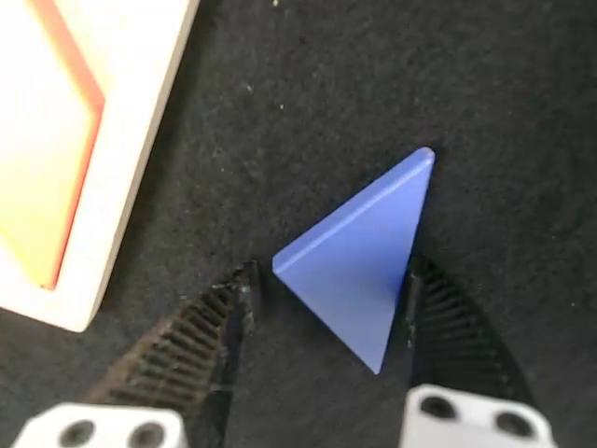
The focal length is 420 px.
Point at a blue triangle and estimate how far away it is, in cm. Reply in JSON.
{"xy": [345, 266], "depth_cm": 11.5}
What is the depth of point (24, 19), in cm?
8.7
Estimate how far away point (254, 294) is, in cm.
11.5
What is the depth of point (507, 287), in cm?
12.1
